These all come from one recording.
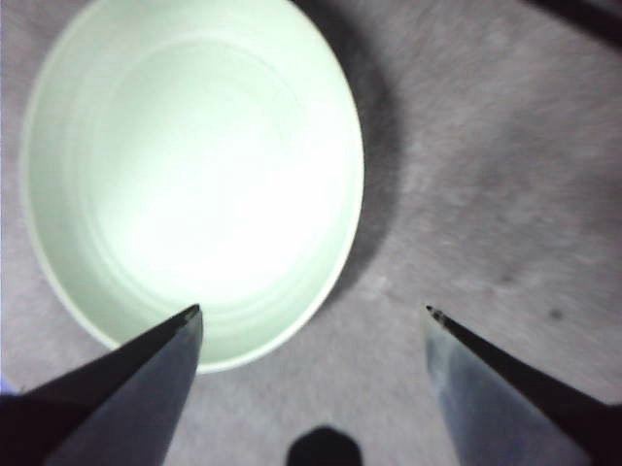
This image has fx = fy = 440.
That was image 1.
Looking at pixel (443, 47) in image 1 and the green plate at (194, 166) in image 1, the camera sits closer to pixel (443, 47) in image 1.
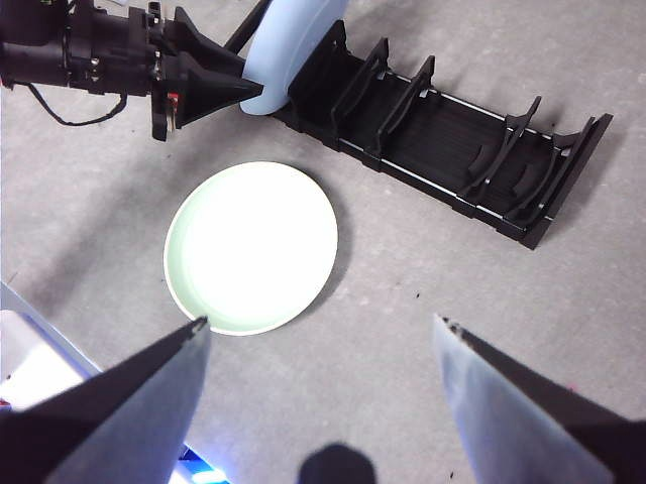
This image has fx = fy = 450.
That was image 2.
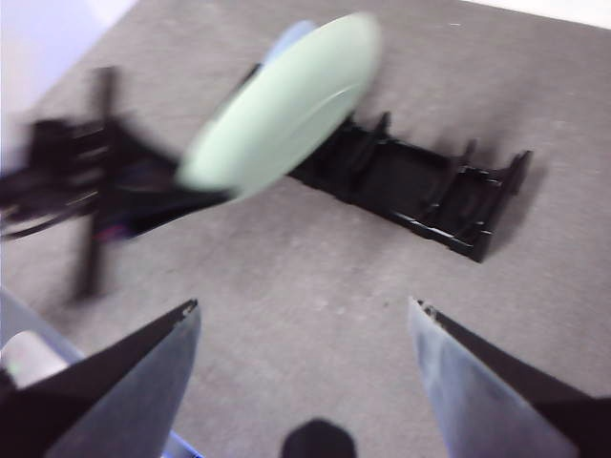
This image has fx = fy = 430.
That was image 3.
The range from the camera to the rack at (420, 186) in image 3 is fifty-seven centimetres.
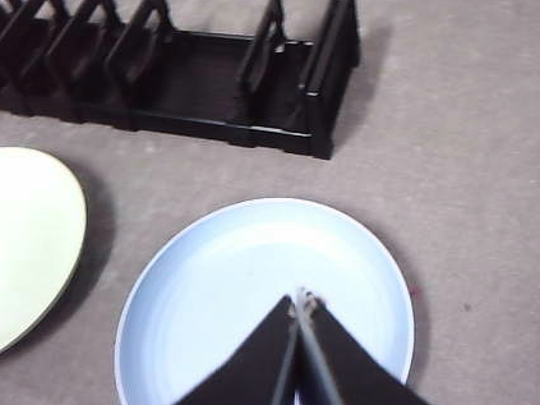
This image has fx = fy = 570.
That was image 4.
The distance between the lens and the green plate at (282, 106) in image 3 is thirty-four centimetres.
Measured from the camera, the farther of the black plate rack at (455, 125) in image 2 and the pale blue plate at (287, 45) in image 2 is the black plate rack.
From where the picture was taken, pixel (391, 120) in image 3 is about sixty-four centimetres away.
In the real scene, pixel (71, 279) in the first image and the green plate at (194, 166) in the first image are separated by ten centimetres, point to point.
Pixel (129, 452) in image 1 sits nine centimetres from the camera.
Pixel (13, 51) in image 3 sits seventy-six centimetres from the camera.
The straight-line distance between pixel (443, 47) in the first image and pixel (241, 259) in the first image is fifteen centimetres.
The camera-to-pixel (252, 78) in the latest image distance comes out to fifty-two centimetres.
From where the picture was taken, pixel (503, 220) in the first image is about twenty centimetres away.
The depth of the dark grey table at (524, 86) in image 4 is forty-seven centimetres.
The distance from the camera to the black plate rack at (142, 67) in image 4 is fifty-four centimetres.
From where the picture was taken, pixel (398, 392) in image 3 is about forty-seven centimetres away.
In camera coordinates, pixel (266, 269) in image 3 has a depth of fifty-seven centimetres.
